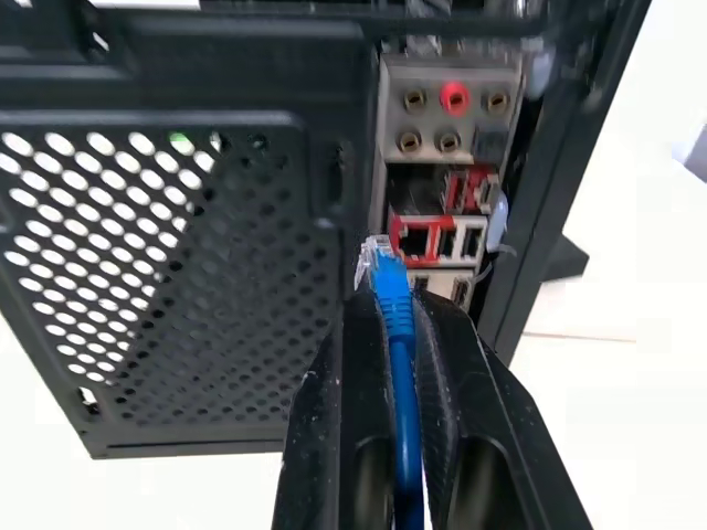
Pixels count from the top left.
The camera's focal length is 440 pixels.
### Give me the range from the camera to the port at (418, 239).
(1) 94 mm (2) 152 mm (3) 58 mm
2

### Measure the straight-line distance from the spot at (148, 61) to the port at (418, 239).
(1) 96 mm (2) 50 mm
1

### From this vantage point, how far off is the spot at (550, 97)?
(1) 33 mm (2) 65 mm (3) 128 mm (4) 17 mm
3

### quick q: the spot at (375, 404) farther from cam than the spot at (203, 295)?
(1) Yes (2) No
2

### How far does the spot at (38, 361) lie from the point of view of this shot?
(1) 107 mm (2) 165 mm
2

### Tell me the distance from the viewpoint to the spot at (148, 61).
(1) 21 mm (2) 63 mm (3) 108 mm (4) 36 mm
3

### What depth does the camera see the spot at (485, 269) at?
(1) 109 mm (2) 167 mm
2

